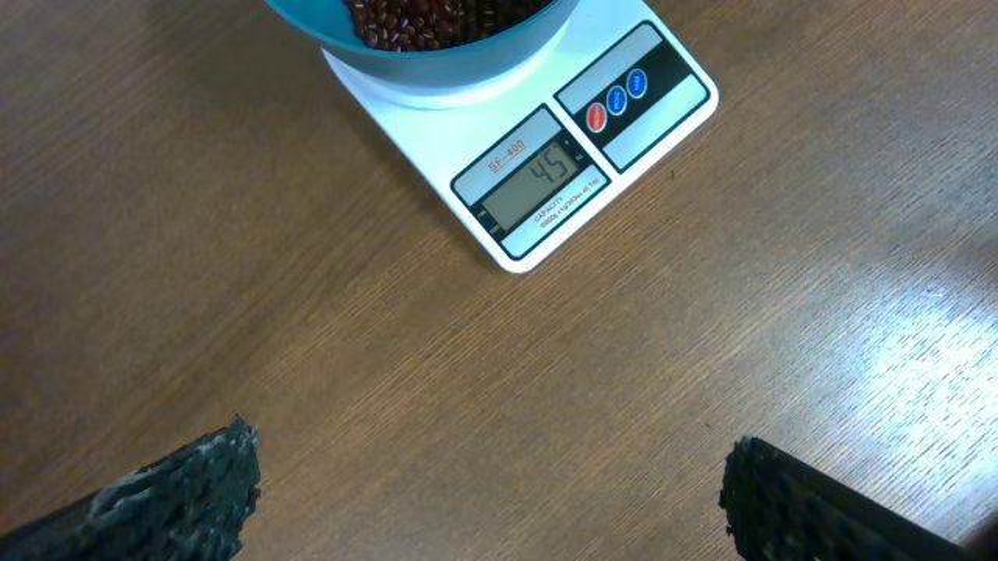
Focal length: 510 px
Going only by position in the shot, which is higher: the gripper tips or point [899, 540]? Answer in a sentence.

The gripper tips are higher in the shot.

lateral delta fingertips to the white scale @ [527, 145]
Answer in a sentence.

To line the gripper up with the white scale, it needs to move 1.5cm to the right.

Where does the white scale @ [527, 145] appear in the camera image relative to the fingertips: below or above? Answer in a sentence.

In the camera image, the white scale @ [527, 145] is above the fingertips.

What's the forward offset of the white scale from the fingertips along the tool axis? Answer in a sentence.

The axial distance from the jaws to the white scale is 20.3cm.

